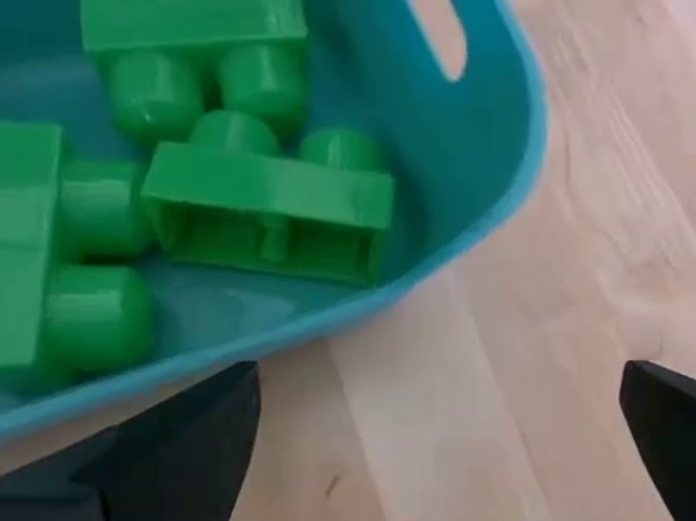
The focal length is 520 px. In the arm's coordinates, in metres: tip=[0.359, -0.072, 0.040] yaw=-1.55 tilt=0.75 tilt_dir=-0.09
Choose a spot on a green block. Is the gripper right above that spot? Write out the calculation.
Green block: at (44, 314)
Going straight down, the gripper lands at: (409, 418)
Offset right in the image ≈ -0.092 m
Offset up in the image ≈ 0.017 m
Image right, in the arm's axes = (cos(yaw), sin(yaw)) = (cos(-1.55), sin(-1.55)) = (0.021, -1.000)
Image up, in the arm's axes = (-sin(yaw), cos(yaw)) = (1.000, 0.021)
Move = offset right × image right + offset up × image up = -0.092 × (0.021, -1.000) + 0.017 × (1.000, 0.021) = (0.015, 0.092) m
Goal = tip + move = (0.359, -0.072) + (0.015, 0.092) = (0.374, 0.020) m
Distance to move = √(0.015² + 0.092²) = 0.093 m
Lined up (within 0.02 m)? 0.093 ≥ 0.02, so no
